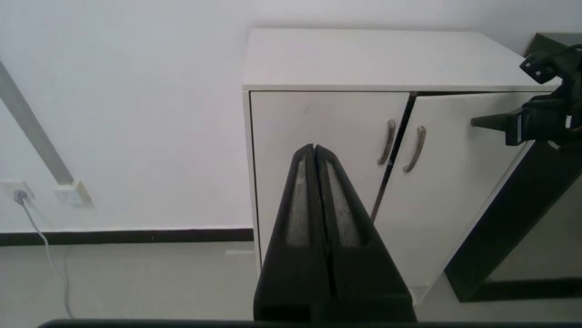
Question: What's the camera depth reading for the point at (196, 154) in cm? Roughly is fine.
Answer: 92

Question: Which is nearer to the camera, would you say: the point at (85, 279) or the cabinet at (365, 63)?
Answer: cabinet at (365, 63)

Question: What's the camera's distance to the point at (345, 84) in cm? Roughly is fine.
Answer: 47

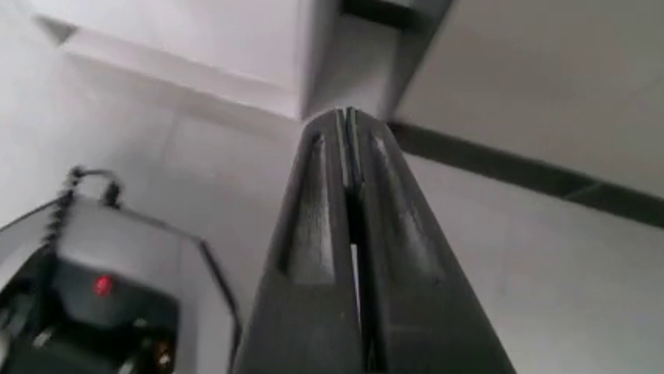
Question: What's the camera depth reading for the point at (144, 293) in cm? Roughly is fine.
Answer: 106

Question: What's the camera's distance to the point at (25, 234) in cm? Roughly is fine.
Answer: 103

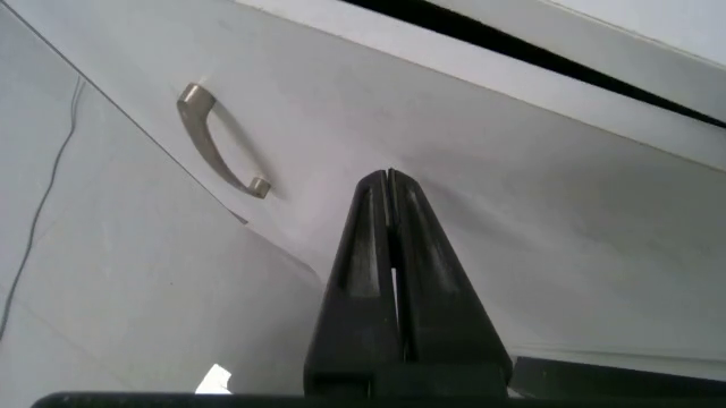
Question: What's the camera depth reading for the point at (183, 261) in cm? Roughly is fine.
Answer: 98

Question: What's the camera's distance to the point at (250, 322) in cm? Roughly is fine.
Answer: 92

